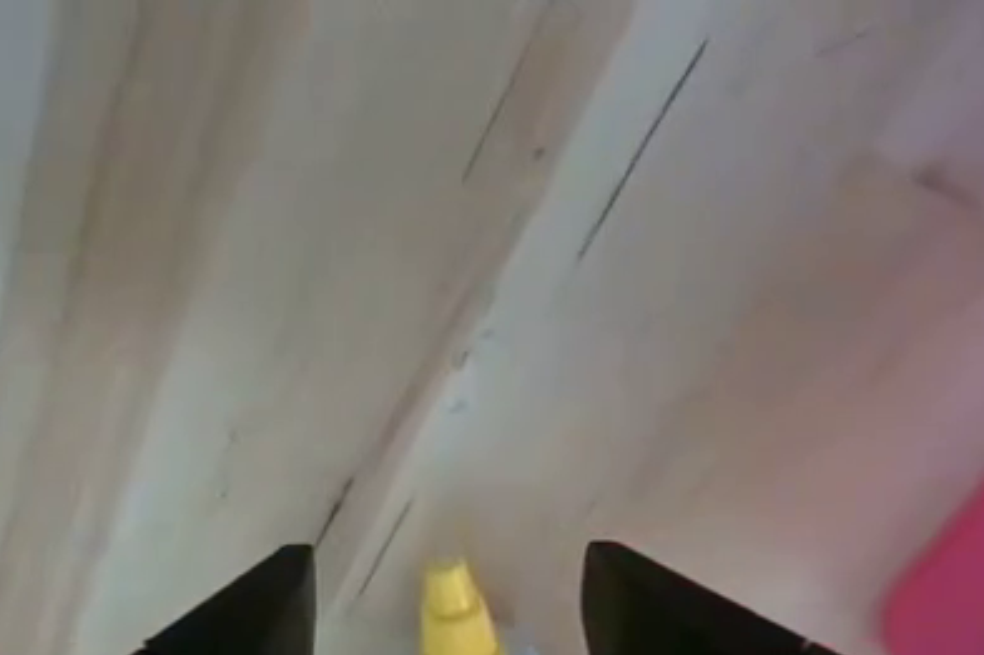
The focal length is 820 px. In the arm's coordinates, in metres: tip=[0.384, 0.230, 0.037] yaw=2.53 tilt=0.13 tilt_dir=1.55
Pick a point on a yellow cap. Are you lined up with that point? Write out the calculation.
Yellow cap: at (460, 638)
Spot straight below the gripper: (433, 444)
Error right in the picture ≈ 0.002 m
Error up in the picture ≈ -0.028 m
Picture right, in the arm's axes = (cos(yaw), sin(yaw)) = (cos(2.53), sin(2.53)) = (-0.819, 0.574)
Picture up, in the arm's axes = (-sin(yaw), cos(yaw)) = (-0.574, -0.819)
Move = error right × picture right + error up × picture up = 0.002 × (-0.819, 0.574) + (-0.028) × (-0.574, -0.819) = (0.014, 0.024) m
Goal = tip + move = (0.384, 0.230) + (0.014, 0.024) = (0.398, 0.254) m
Distance to move = √(0.014² + 0.024²) = 0.028 m
Lined up (within 0.02 m)? 0.028 ≥ 0.02, so no
